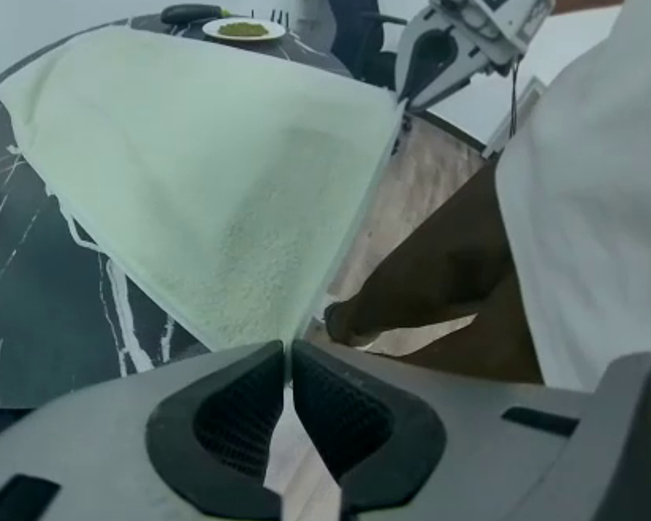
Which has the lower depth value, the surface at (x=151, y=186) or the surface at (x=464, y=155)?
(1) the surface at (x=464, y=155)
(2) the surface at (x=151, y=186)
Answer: (2)
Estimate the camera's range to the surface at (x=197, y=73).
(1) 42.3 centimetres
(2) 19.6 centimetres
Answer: (2)
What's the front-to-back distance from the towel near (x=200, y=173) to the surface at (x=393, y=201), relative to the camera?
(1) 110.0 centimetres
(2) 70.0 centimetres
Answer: (1)
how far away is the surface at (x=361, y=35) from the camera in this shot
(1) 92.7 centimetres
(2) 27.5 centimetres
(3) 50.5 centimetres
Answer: (1)
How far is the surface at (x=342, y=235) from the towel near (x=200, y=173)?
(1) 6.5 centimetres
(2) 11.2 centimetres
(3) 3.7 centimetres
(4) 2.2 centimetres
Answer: (2)
